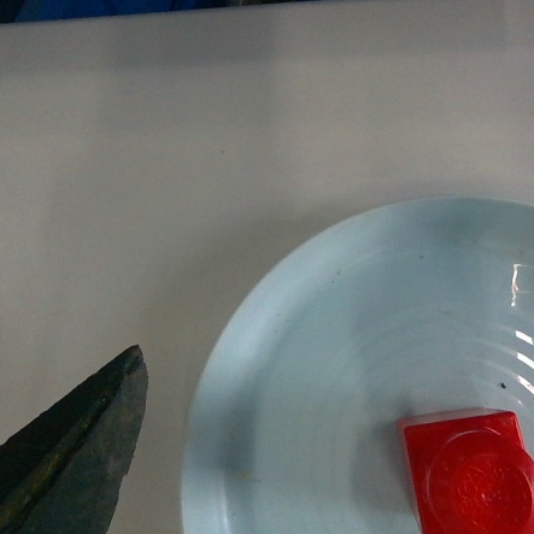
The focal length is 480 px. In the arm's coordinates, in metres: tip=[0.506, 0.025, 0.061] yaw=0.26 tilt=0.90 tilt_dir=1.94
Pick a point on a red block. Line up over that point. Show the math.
Red block: pixel (477, 485)
Going straight down, the gripper lands at: (354, 390)
Error right in the picture ~ 0.029 m
Error up in the picture ~ -0.025 m
Picture right, in the arm's axes = (cos(yaw), sin(yaw)) = (cos(0.26), sin(0.26)) = (0.966, 0.257)
Picture up, in the arm's axes = (-sin(yaw), cos(yaw)) = (-0.257, 0.966)
Move = error right * picture right + error up * picture up = 0.029 * (0.966, 0.257) + (-0.025) * (-0.257, 0.966) = (0.034, -0.017) m
New position = tip + move = (0.506, 0.025) + (0.034, -0.017) = (0.540, 0.008) m
Distance to move = sqrt(0.034**2 + (-0.017)**2) = 0.038 m
Lined up before the move (within 0.02 m)? 0.038 >= 0.02, so no
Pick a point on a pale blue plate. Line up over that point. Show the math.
Pale blue plate: pixel (423, 305)
Going straight down, the gripper lands at: (354, 390)
Error right in the picture ~ 0.025 m
Error up in the picture ~ 0.029 m
Picture right, in the arm's axes = (cos(yaw), sin(yaw)) = (cos(0.26), sin(0.26)) = (0.966, 0.257)
Picture up, in the arm's axes = (-sin(yaw), cos(yaw)) = (-0.257, 0.966)
Move = error right * picture right + error up * picture up = 0.025 * (0.966, 0.257) + 0.029 * (-0.257, 0.966) = (0.017, 0.034) m
New position = tip + move = (0.506, 0.025) + (0.017, 0.034) = (0.523, 0.059) m
Distance to move = sqrt(0.017**2 + 0.034**2) = 0.038 m
Lined up before the move (within 0.02 m)? 0.038 >= 0.02, so no
